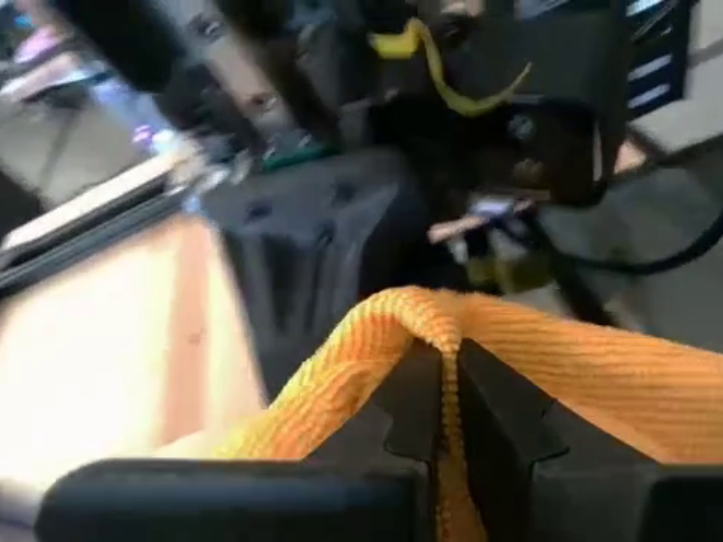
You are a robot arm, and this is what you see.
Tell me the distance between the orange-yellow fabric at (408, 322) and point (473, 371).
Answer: 1.7 cm.
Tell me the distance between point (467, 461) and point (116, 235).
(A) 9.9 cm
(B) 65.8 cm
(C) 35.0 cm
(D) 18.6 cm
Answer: B
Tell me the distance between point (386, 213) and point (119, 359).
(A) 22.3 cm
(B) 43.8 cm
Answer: B
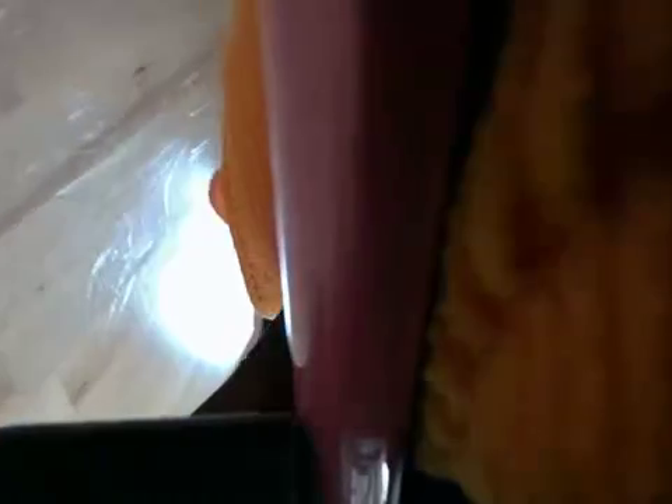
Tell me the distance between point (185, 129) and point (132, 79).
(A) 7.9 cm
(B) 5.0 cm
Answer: A
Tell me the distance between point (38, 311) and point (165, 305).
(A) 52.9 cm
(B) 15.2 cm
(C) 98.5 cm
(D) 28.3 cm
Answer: B
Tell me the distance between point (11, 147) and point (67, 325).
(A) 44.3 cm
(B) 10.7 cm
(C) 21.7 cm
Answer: B
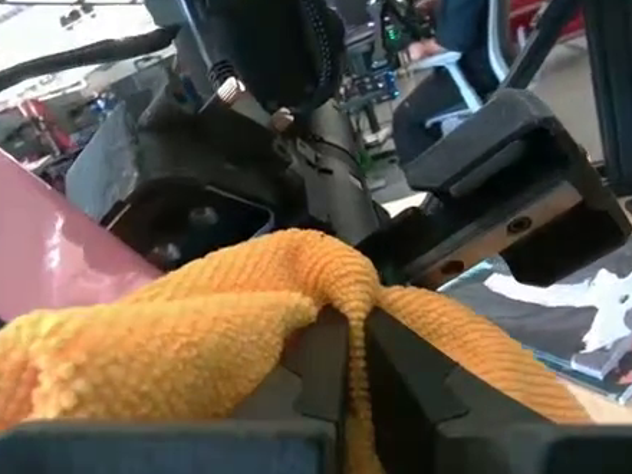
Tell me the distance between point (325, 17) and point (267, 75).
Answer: 2.5 cm.
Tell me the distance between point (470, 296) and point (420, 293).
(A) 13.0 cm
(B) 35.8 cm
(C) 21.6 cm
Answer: B
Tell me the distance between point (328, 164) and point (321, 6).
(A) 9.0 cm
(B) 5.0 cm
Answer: B
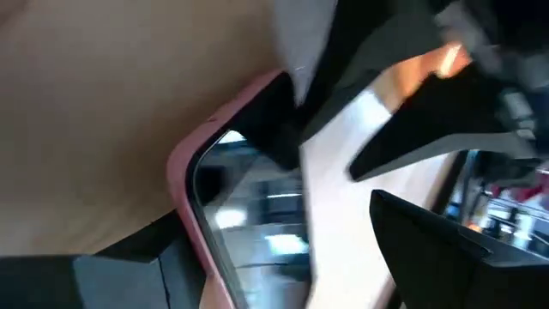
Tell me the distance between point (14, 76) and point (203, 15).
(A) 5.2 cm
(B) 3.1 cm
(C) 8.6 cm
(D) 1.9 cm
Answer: A
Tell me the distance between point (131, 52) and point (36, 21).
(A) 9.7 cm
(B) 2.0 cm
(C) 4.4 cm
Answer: B
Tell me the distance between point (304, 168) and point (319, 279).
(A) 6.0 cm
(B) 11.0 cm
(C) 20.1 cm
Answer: B
